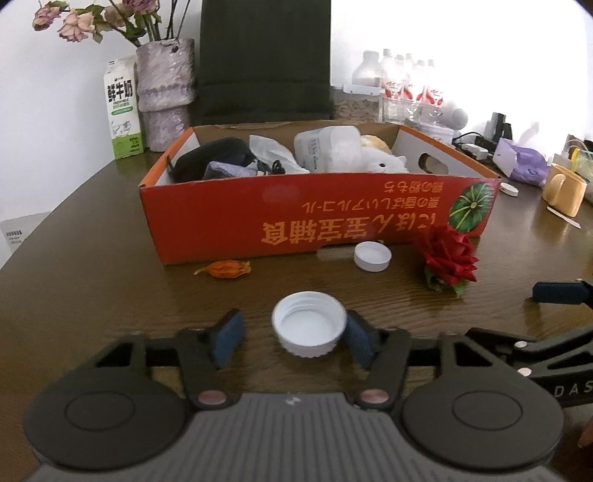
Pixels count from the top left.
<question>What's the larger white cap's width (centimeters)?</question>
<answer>4.0</answer>
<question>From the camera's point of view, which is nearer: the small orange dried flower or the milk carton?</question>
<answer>small orange dried flower</answer>
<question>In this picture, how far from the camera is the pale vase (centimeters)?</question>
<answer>43.6</answer>
